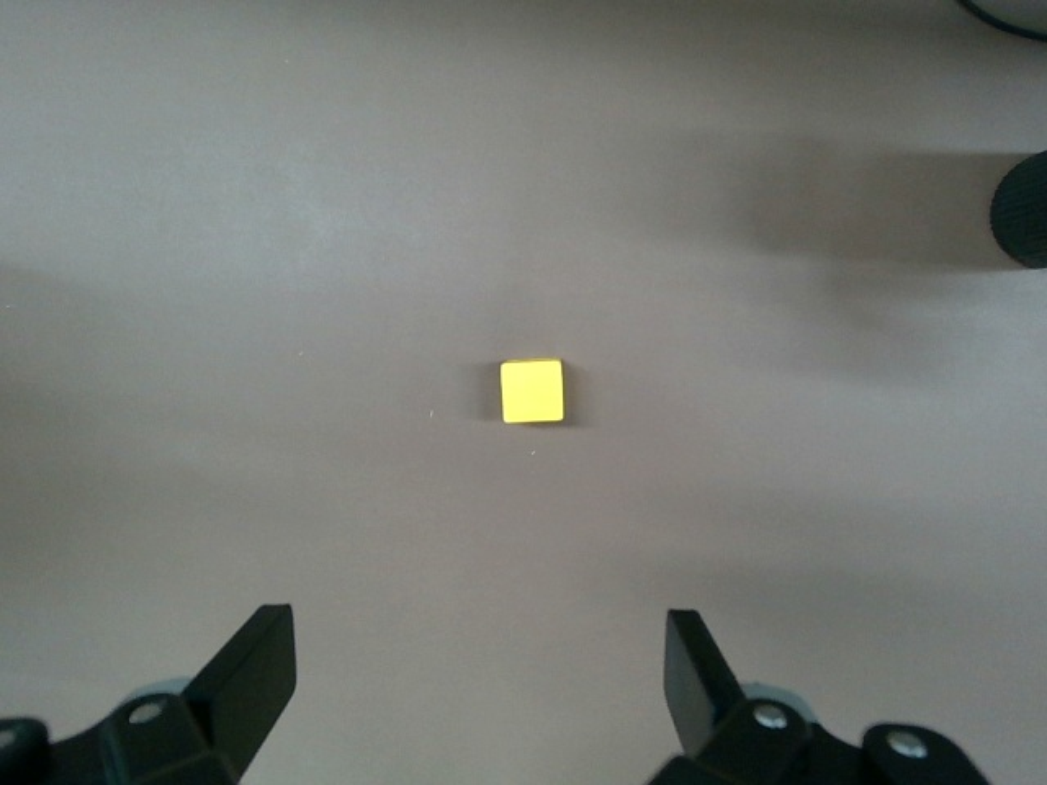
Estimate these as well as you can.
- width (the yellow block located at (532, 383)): 48 mm.
